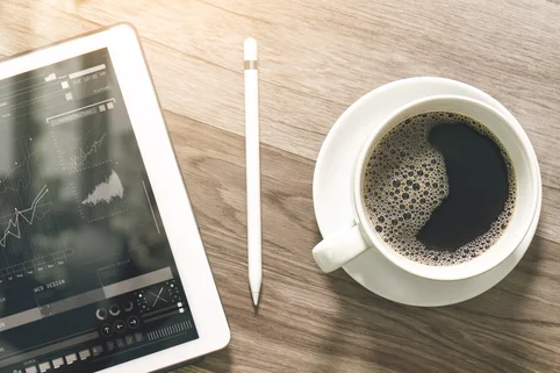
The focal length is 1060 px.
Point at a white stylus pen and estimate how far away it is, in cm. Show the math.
Location: (252, 170)
Opposite edges: (250, 37), (255, 305)
Size in the image = √((255 − 250)² + (305 − 37)²) = 268 px
True size ≈ 17.2 cm
Distance = focal length × true size ÷ size in the image = 1060 × 17.2 ÷ 268 = 68.0 cm
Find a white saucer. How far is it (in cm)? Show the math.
Location: (343, 199)
Opposite edges: (361, 99), (429, 306)
Size in the image = √((429 − 361)² + (306 − 99)²) = 218 px
True size ≈ 13.6 cm
Distance = focal length × true size ÷ size in the image = 1060 × 13.6 ÷ 218 = 66.1 cm
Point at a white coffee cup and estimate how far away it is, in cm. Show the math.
Location: (471, 267)
Opposite edges: (317, 263), (531, 146)
Size in the image = √((531 − 317)² + (263 − 146)²) = 244 px
True size ≈ 13.9 cm
Distance = focal length × true size ÷ size in the image = 1060 × 13.9 ÷ 244 = 60.4 cm
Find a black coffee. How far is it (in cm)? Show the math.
Location: (439, 188)
Opposite edges: (426, 113), (453, 264)
Size in the image = √((453 − 426)² + (264 − 113)²) = 153 px
True size ≈ 9.3 cm
Distance = focal length × true size ÷ size in the image = 1060 × 9.3 ÷ 153 = 64.4 cm
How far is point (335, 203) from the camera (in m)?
0.666
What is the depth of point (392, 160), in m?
0.643
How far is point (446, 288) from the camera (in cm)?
66.3
